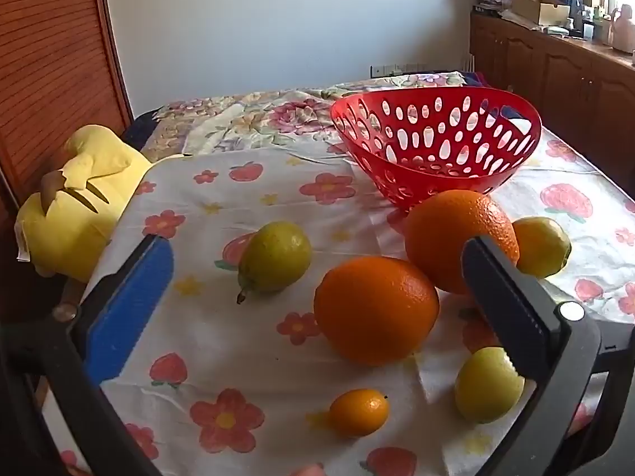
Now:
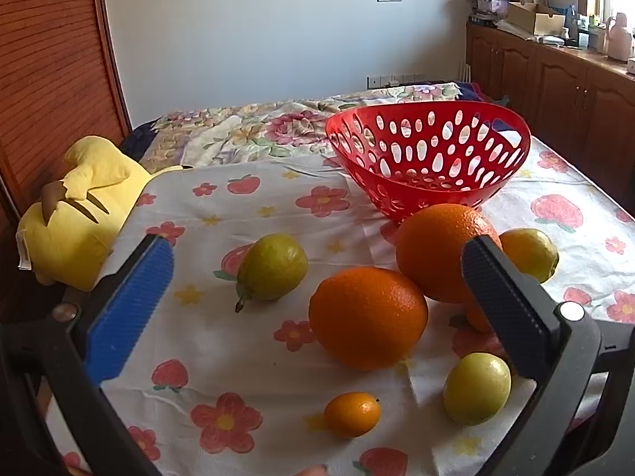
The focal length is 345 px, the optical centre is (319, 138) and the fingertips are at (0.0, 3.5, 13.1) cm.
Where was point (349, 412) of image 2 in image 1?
[356, 410]
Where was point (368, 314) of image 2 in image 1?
[377, 304]
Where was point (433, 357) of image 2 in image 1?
[444, 351]
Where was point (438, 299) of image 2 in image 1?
[449, 290]
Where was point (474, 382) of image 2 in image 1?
[486, 378]
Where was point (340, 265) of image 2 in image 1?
[346, 254]
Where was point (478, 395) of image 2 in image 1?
[491, 391]
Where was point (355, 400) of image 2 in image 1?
[363, 398]
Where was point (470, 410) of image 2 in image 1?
[482, 407]
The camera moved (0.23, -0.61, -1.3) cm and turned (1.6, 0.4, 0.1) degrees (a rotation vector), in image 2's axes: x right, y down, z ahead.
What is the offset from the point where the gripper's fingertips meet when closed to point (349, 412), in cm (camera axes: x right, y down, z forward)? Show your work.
Match in image 1: (356, 410)
Lens distortion: too large to triangulate
Depth by eye ≈ 16.8 cm
Right of the camera ≈ 1.9 cm
Down from the camera ≈ 17.5 cm
From the fingertips = (right, down, depth) − fingertips = (1.9, 17.5, 16.8) − (0.0, 3.5, 13.1) = (1.9, 14.0, 3.7) cm
Between the fingers? no
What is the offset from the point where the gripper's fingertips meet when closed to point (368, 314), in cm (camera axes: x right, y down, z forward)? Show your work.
Match in image 1: (377, 304)
Lens distortion: too large to triangulate
Depth by eye ≈ 20.3 cm
Right of the camera ≈ 3.2 cm
Down from the camera ≈ 11.5 cm
From the fingertips = (right, down, depth) − fingertips = (3.2, 11.5, 20.3) − (0.0, 3.5, 13.1) = (3.2, 8.0, 7.2) cm
Between the fingers? no
